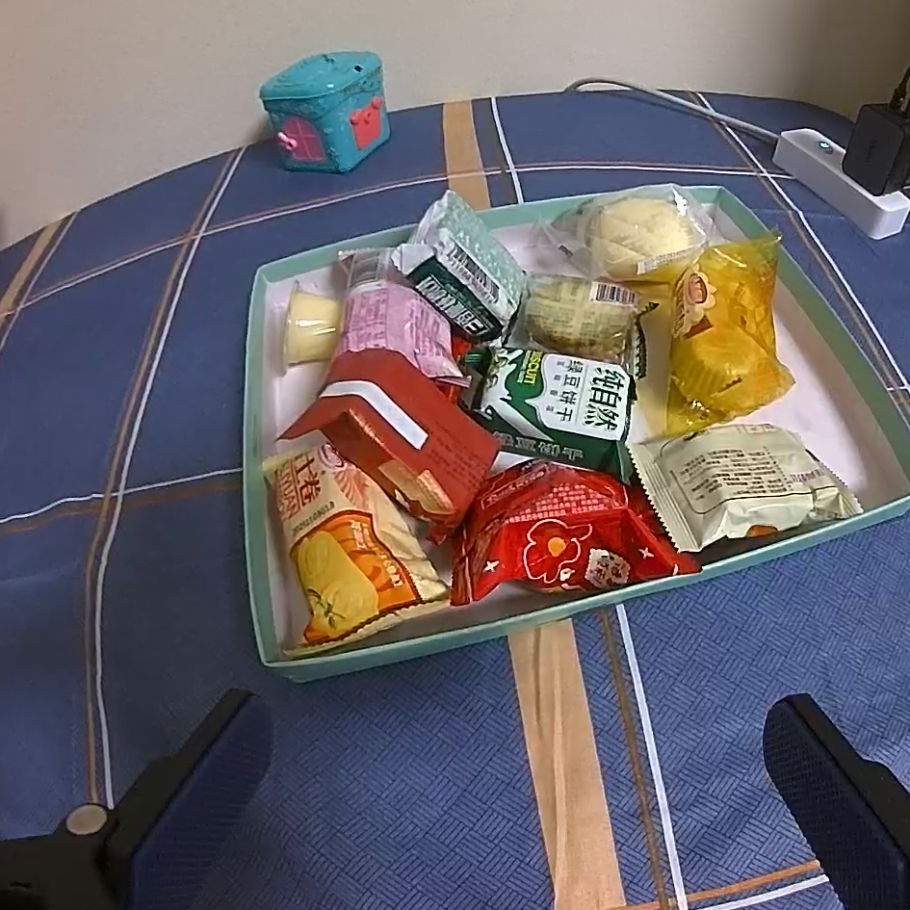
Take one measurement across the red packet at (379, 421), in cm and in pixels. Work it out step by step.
Real span ≈ 7.1 cm
Edge pixels: (324, 384), (478, 488)
Apparent span = √((478 − 324)² + (488 − 384)²) = 186 px
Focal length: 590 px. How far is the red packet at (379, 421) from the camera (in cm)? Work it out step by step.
Depth = focal length × real span / apparent span = 590 × 7.1 / 186 = 22.5 cm
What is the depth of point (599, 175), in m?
0.37
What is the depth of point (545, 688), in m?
0.22
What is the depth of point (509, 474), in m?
0.23
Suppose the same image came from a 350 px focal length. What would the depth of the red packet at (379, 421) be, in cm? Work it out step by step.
Depth = focal length × real span / apparent span = 350 × 7.1 / 186 = 13.4 cm
